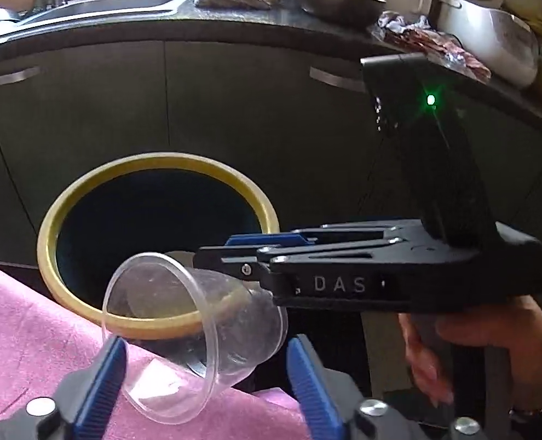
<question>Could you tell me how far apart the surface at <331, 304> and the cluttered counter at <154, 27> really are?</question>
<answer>Best guess: 513 mm.</answer>
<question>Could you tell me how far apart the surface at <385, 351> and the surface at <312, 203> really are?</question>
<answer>Best guess: 570 mm.</answer>
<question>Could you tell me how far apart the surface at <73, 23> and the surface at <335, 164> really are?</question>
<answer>Best guess: 555 mm.</answer>
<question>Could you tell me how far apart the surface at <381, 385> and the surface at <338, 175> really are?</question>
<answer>Best guess: 635 mm.</answer>
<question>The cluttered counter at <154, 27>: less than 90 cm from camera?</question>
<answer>yes</answer>
